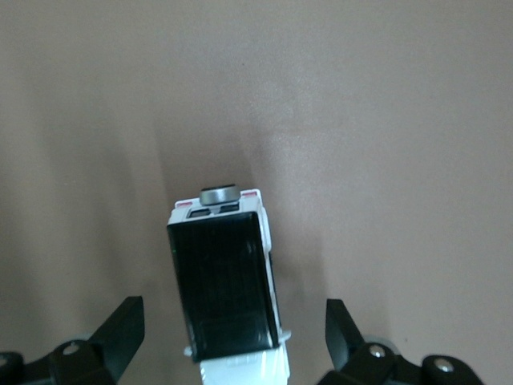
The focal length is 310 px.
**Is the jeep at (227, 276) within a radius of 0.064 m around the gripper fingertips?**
Yep

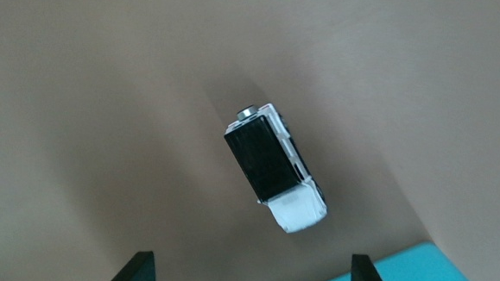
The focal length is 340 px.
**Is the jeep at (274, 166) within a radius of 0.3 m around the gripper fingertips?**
Yep

